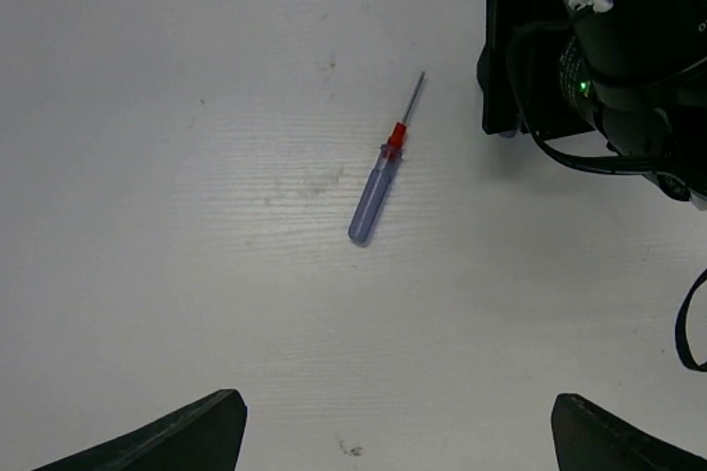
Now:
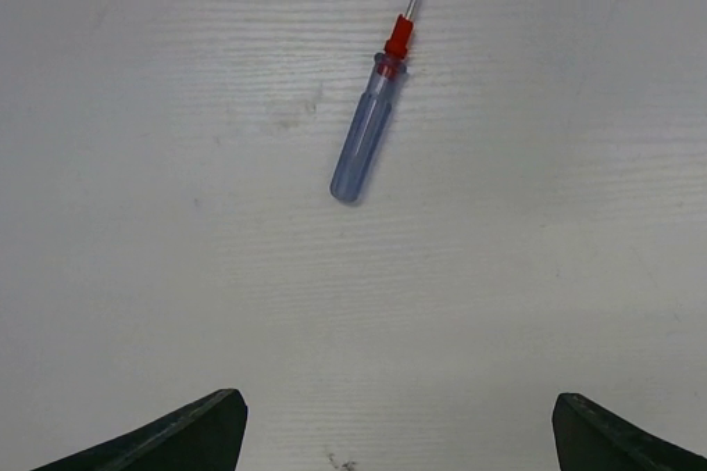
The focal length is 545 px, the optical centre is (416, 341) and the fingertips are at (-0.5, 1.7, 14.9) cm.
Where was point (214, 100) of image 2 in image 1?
[266, 175]
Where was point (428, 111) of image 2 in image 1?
[417, 183]
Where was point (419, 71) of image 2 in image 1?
[410, 157]
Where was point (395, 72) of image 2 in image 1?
[394, 157]
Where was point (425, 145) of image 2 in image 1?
[414, 205]
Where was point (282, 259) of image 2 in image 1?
[310, 283]
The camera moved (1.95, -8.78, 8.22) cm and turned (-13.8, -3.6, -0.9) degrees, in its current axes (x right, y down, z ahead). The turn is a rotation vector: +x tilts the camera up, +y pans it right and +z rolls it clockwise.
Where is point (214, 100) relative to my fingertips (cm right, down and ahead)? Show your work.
Same point in image 1: (266, 175)
Lens distortion: small
Corrected for the turn = (266, 175) rotated by (13.8, 3.6, 0.9) degrees = (292, 19)
Parallax in y = 19 - 100 = -81 px
Pixels from centre = 19 - 341 = -322 px
Depth = (focal length * move down - pixels from centre * move ahead) / parallax = (545 * (-8.78) - (-322) * 8.22) / (-81) = (-4785.1 - (-2646.84)) / (-81) = -2138.26 / (-81) = 26.4 cm
Right of the camera ~ -9.9 cm
Down from the camera ~ -11.8 cm
From the fingertips = (right, down, depth) - fingertips = (-9.9, -11.8, 26.4) - (-0.5, 1.7, 14.9) = (-9.4, -13.5, 11.5) cm
Between the fingers? no
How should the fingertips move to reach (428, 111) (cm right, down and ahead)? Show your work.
Same point in image 1: (417, 183)
Lens distortion: small
Corrected for the turn = (417, 183) rotated by (13.8, 3.6, 0.9) degrees = (457, 26)
Parallax in y = 26 - 111 = -85 px
Pixels from centre = 26 - 341 = -315 px
Depth = (focal length * move down - pixels from centre * move ahead) / parallax = (545 * (-8.78) - (-315) * 8.22) / (-85) = (-4785.1 - (-2589.3)) / (-85) = -2195.8 / (-85) = 25.8 cm
Right of the camera = (x - centre x) * depth / focal length = (428 - 416) * 25.8 / 545 = 0.6 cm
Down from the camera = (y - centre y) * depth / focal length = (111 - 341) * 25.8 / 545 = -10.9 cm
From the fingertips = (right, down, depth) - fingertips = (0.6, -10.9, 25.8) - (-0.5, 1.7, 14.9) = (1.1, -12.6, 10.9) cm
Between the fingers? no
